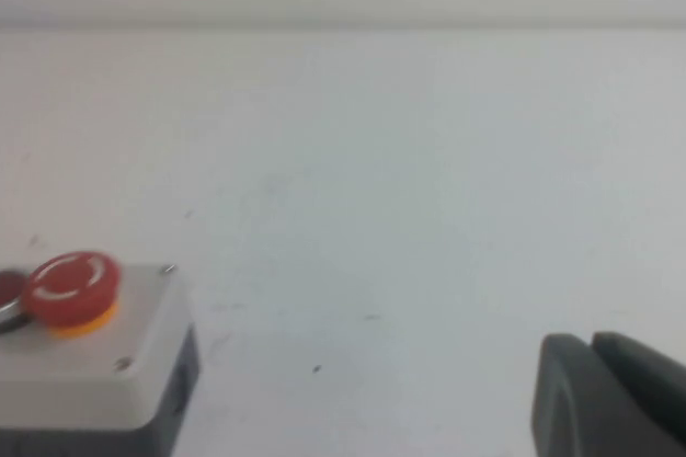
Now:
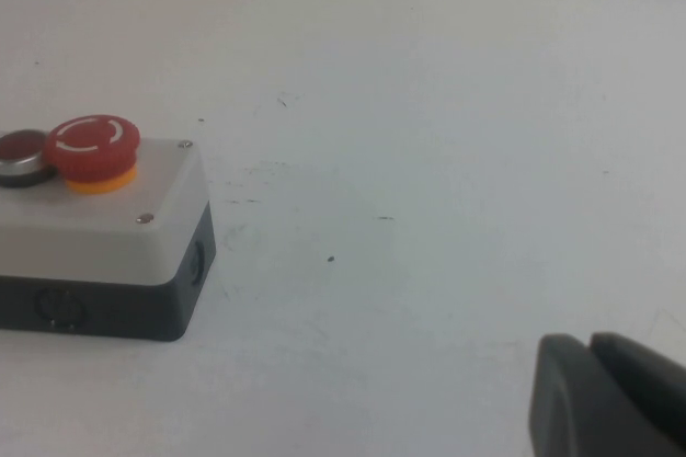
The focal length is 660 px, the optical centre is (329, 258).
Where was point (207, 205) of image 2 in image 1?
[190, 326]
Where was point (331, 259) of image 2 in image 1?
[317, 368]
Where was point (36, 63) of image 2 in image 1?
[22, 159]
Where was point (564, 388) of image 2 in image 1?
on the gripper
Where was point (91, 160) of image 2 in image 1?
[70, 306]
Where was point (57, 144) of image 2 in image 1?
[36, 291]
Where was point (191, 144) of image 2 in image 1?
[172, 268]
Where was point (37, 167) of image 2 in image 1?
[17, 311]
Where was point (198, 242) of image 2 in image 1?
[181, 366]
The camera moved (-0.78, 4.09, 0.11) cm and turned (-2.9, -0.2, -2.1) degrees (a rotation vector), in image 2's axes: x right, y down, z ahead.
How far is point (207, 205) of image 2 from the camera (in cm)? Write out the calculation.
Match in image 1: (190, 326)
Lens distortion: small
Without the rotation = (190, 326) rotated by (2.9, 0.2, 2.1) degrees = (191, 287)
Parallax in y = 287 - 205 = 82 px
Pixels from centre = 287 - 258 = 29 px
Depth = (focal length · move down - pixels from centre · move ahead) / parallax = (660 · 4.09 - 29 · 0.11) / 82 = (2699.4 - 3.19) / 82 = 2696.21 / 82 = 32.9 cm
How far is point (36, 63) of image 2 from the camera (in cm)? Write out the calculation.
Match in image 1: (22, 159)
Lens distortion: small
Without the rotation = (22, 159) rotated by (2.9, 0.2, 2.1) degrees = (26, 113)
Parallax in y = 113 - 63 = 50 px
Pixels from centre = 113 - 258 = -145 px
Depth = (focal length · move down - pixels from centre · move ahead) / parallax = (660 · 4.09 - (-145) · 0.11) / 50 = (2699.4 - (-15.95)) / 50 = 2715.35 / 50 = 54.3 cm
